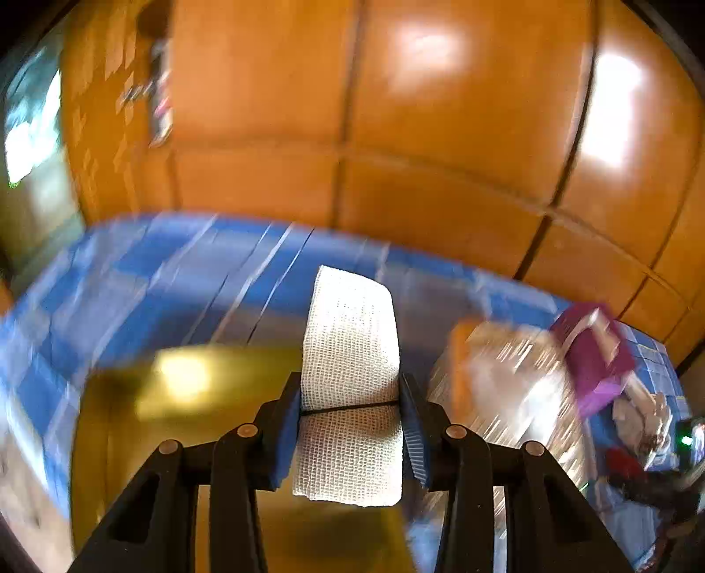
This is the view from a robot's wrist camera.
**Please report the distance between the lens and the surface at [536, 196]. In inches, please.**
14.3

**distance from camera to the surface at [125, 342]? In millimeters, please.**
272

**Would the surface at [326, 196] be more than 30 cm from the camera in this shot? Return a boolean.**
true

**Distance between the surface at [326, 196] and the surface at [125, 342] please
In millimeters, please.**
400

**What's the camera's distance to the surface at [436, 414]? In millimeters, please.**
87

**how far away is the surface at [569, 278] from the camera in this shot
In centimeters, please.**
44.0

